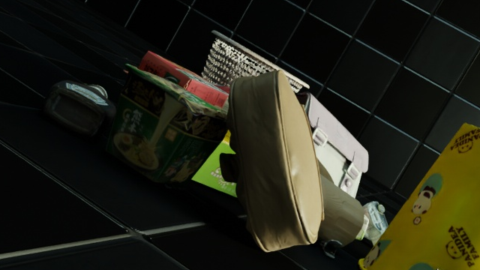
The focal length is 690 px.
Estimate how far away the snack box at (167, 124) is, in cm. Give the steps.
Endpoints: (120, 92), (218, 145)
Real span ≈ 13.2 cm
Span in pixels = sqrt((218 - 120)^2 + (145 - 92)^2) = 111 px
Distance from the camera = focal length * real span / span in pixels = 690 * 13.2 / 111 = 82.1 cm
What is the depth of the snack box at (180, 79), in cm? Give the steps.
Endpoints: (142, 58), (227, 101)
Real span ≈ 14.0 cm
Span in pixels = sqrt((227 - 142)^2 + (101 - 58)^2) = 95 px
Distance from the camera = focal length * real span / span in pixels = 690 * 14.0 / 95 = 101.7 cm
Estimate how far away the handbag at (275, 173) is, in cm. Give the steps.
Endpoints: (254, 75), (289, 248)
Real span ≈ 20.6 cm
Span in pixels = sqrt((289 - 254)^2 + (248 - 75)^2) = 177 px
Distance from the camera = focal length * real span / span in pixels = 690 * 20.6 / 177 = 80.3 cm
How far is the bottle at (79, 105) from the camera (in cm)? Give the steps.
Endpoints: (51, 87), (113, 117)
Real span ≈ 8.7 cm
Span in pixels = sqrt((113 - 51)^2 + (117 - 87)^2) = 69 px
Distance from the camera = focal length * real span / span in pixels = 690 * 8.7 / 69 = 87.0 cm
